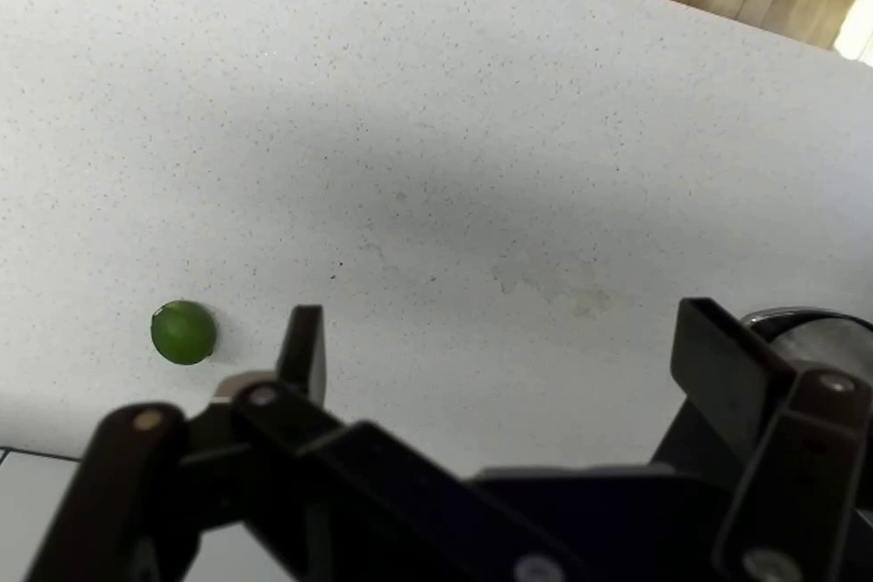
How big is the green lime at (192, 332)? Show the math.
Real size ≈ 6.4 cm
Endpoints: (150, 332), (218, 332)
Size in the image = 218 − 150 = 68 px
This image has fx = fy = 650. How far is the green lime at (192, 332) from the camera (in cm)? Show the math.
Depth = focal length × real size / size in the image = 650 × 6.4 / 68 = 61.2 cm
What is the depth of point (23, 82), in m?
0.565
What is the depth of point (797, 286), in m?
0.702
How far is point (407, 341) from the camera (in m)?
0.700
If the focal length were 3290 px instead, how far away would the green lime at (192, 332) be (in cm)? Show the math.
Depth = focal length × real size / size in the image = 3290 × 6.4 / 68 = 309.6 cm
